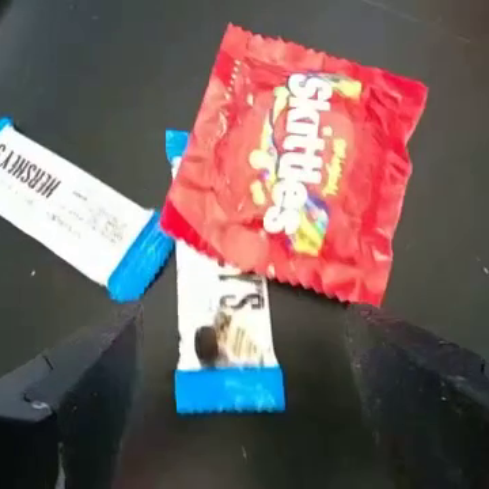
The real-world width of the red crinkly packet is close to 74 millimetres.
